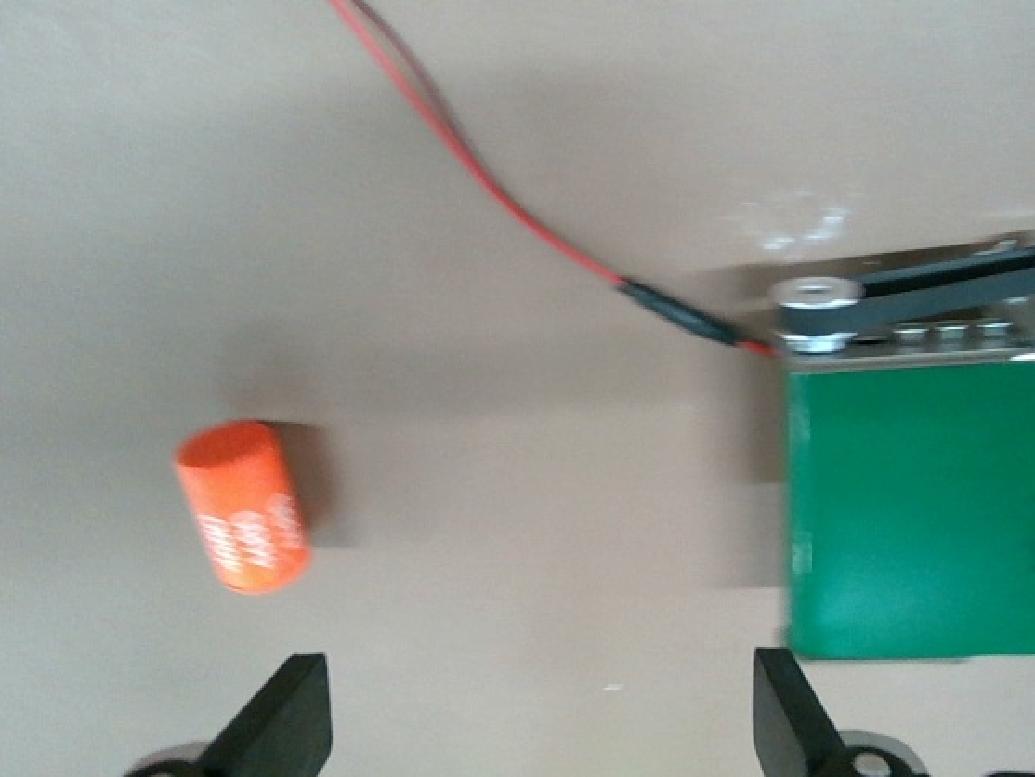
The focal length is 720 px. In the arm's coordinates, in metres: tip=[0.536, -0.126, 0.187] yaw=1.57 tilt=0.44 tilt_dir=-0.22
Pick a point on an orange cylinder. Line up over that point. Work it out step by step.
Orange cylinder: pixel (244, 504)
Where the gripper would land: (610, 319)
Offset right in the image ≈ -0.180 m
Offset up in the image ≈ -0.087 m
Image right, in the arm's axes = (cos(yaw), sin(yaw)) = (cos(1.57), sin(1.57)) = (0.001, 1.000)
Image up, in the arm's axes = (-sin(yaw), cos(yaw)) = (-1.000, 0.001)
Move = offset right × image right + offset up × image up = -0.180 × (0.001, 1.000) + (-0.087) × (-1.000, 0.001) = (0.087, -0.180) m
Target = tip + move = (0.536, -0.126) + (0.087, -0.180) = (0.623, -0.306) m
Length of the move = √(0.087² + (-0.180)²) = 0.200 m
Lined up already (within 0.02 m)? 0.200 ≥ 0.02, so no
